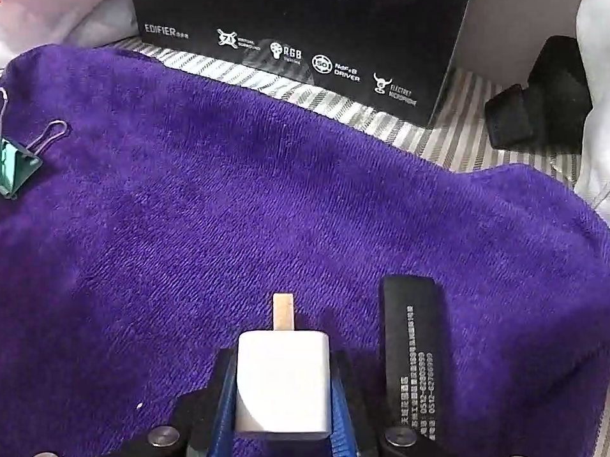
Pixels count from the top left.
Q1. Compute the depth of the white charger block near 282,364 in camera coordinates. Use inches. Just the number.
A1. 4.1

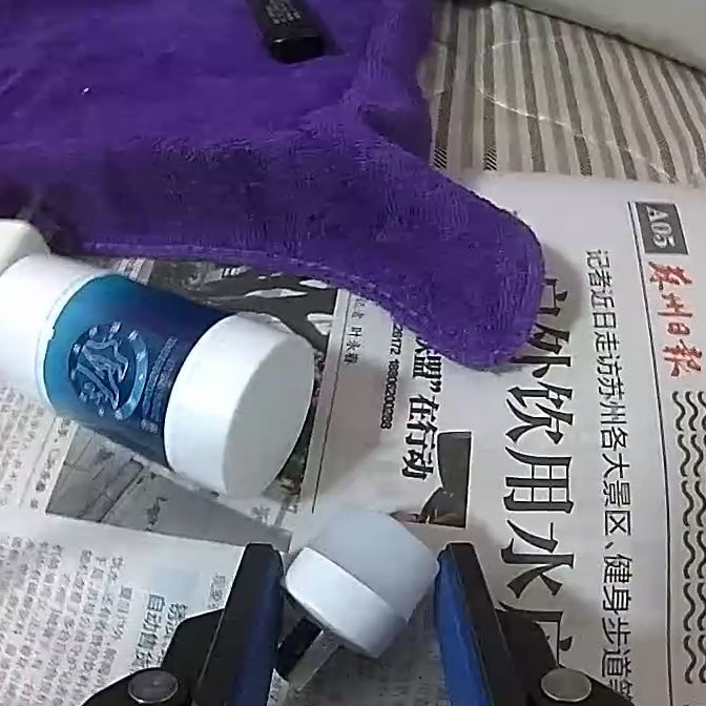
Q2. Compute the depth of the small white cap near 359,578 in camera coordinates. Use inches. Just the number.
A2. 4.2

